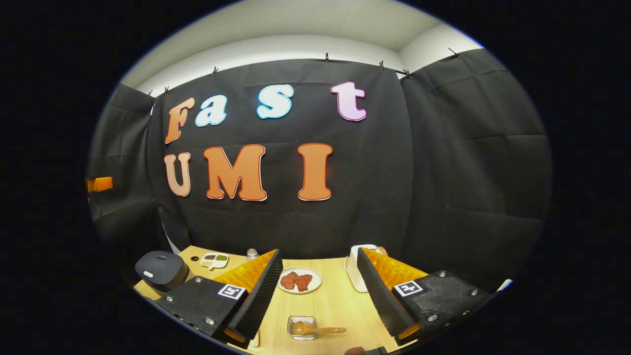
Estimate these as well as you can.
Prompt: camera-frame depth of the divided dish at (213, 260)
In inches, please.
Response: 23.3

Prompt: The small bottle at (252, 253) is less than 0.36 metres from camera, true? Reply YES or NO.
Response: NO

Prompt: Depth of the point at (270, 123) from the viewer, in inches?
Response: 26.6

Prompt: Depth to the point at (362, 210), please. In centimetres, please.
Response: 74.4

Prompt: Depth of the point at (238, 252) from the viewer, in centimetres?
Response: 72.6

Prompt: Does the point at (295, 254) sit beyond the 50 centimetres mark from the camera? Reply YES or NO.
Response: YES

